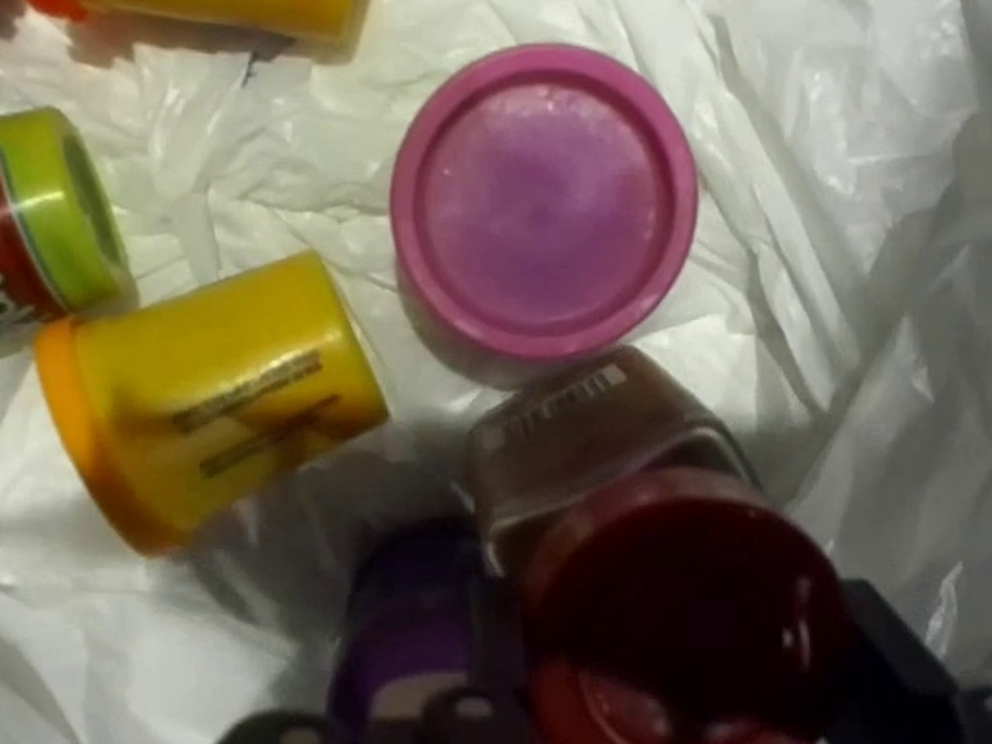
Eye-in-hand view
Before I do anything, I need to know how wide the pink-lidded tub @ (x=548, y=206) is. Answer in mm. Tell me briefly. Looks like 51 millimetres.
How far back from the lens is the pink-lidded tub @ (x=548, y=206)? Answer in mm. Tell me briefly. 194 millimetres or so.
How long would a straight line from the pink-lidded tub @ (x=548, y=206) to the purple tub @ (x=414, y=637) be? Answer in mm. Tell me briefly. I get 81 millimetres.
